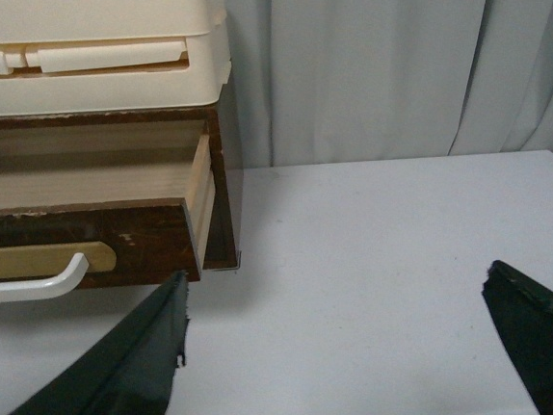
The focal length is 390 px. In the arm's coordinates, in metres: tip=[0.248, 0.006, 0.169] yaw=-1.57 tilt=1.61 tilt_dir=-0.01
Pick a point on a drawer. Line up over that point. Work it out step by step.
Drawer: at (78, 223)
Spot straight below the gripper: below the picture
Offset right in the picture ≈ -0.161 m
Offset up in the picture ≈ 0.151 m
Picture right, in the arm's axes = (cos(yaw), sin(yaw)) = (cos(-1.57), sin(-1.57)) = (0.001, -1.000)
Picture up, in the arm's axes = (-sin(yaw), cos(yaw)) = (1.000, 0.001)
Move = offset right · picture right + offset up · picture up = -0.161 · (0.001, -1.000) + 0.151 · (1.000, 0.001) = (0.151, 0.161) m
Target = tip + move = (0.248, 0.006) + (0.151, 0.161) = (0.399, 0.167) m
Distance to move = √(0.151² + 0.161²) = 0.221 m
Already lined up (within 0.02 m)? 0.221 ≥ 0.02, so no
